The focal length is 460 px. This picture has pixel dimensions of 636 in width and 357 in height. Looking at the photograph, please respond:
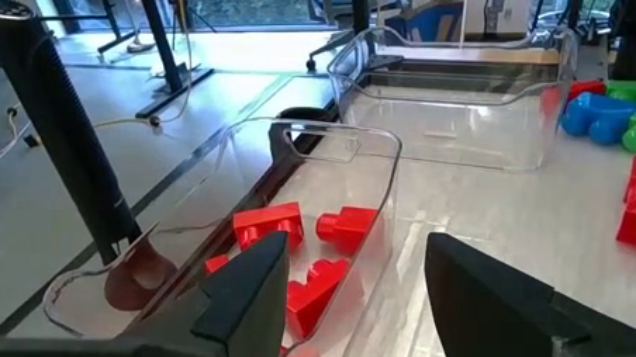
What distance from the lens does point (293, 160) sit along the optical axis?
54.5 cm

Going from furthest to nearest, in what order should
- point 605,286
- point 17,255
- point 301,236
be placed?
point 17,255 > point 301,236 > point 605,286

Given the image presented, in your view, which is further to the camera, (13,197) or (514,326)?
(13,197)

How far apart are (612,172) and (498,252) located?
17.3cm

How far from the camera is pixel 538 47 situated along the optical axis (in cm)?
69.3

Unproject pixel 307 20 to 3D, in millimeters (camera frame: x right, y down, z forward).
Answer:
(-82, -1179, 3378)

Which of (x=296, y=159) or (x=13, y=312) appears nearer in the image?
(x=296, y=159)

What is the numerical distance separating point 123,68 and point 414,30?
2.355m

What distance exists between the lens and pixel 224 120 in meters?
2.624

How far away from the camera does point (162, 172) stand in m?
2.235

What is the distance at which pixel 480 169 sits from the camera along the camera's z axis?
50.6cm

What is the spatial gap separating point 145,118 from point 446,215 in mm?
2642

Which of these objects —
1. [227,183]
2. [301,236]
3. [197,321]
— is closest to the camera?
[197,321]

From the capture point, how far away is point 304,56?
3.274 meters

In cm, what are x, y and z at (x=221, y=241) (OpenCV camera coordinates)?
(-9.3, 6.0, 43.4)

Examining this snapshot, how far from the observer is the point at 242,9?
3.438m

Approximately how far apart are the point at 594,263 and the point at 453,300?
36.3 centimetres

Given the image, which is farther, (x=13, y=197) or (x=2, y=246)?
(x=13, y=197)

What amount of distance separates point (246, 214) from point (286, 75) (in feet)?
8.877

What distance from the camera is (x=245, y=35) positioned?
3559mm

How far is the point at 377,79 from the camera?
27.54 inches

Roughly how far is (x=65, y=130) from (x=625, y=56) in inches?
48.57

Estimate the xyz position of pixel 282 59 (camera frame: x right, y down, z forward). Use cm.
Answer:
(-26.4, -86.2, 329.1)
